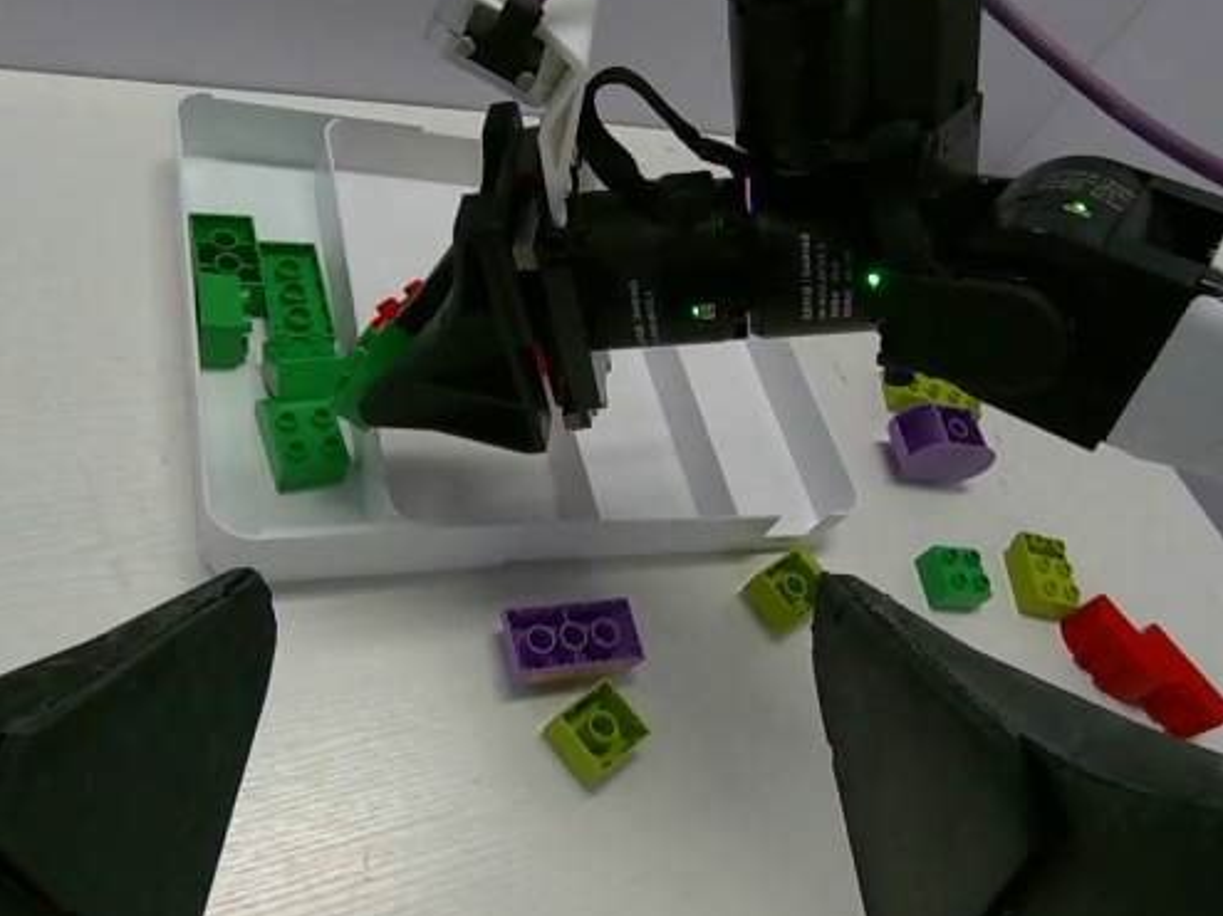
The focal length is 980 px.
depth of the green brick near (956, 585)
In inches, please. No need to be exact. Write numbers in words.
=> twenty-two inches
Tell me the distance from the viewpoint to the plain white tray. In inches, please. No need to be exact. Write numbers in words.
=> twenty-one inches
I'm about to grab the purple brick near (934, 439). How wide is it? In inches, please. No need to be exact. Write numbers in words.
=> two inches
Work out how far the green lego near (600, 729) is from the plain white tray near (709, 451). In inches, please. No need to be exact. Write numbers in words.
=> seven inches
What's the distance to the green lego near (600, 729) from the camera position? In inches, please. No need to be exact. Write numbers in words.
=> seventeen inches
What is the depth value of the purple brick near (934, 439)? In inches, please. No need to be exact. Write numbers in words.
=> twenty-three inches
